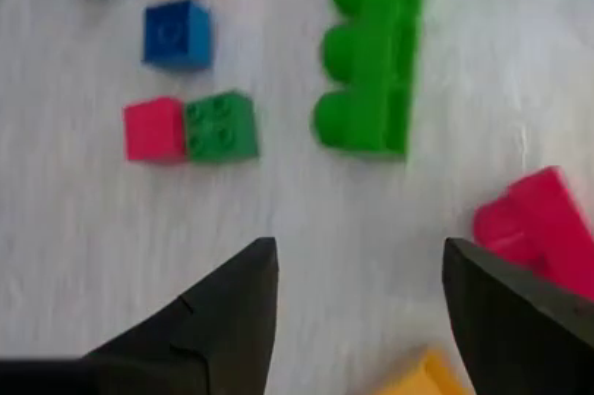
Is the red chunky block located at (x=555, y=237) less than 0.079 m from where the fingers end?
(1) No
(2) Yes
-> (1) No
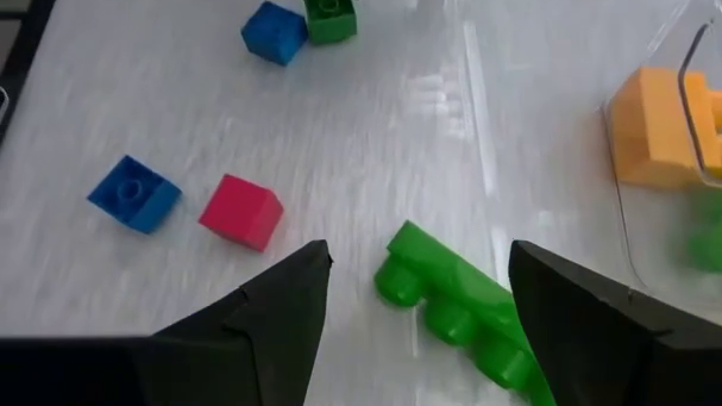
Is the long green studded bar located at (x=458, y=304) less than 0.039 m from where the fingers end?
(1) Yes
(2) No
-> (2) No
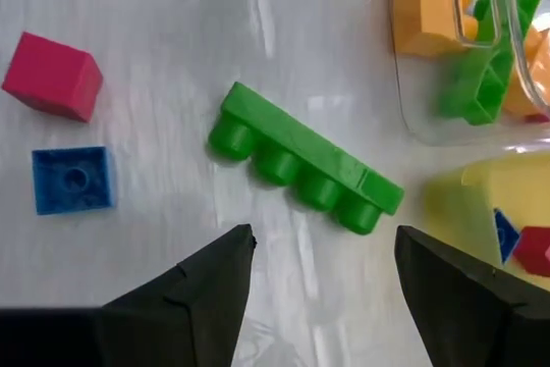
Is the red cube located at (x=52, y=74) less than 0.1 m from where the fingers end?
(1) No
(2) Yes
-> (1) No
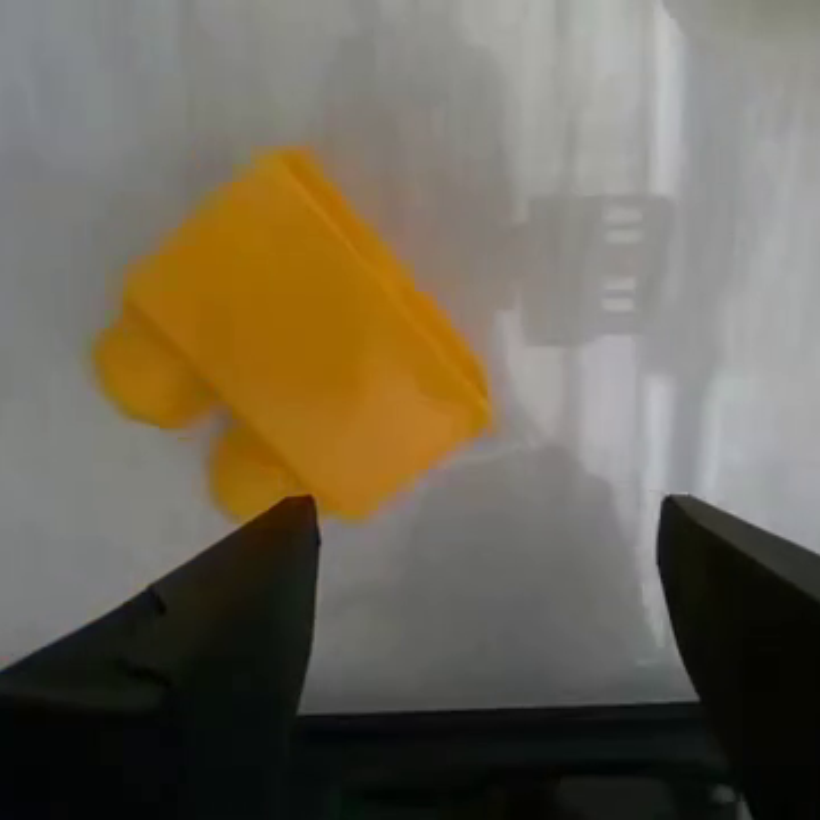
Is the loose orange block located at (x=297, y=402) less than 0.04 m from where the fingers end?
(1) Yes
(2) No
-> (2) No
